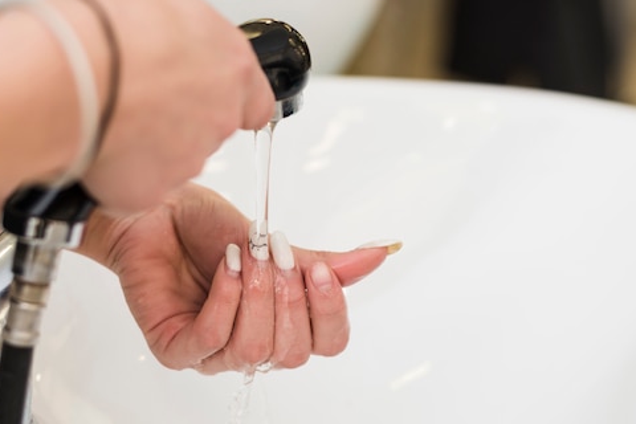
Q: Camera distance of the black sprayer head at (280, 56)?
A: Around 66.7 centimeters.
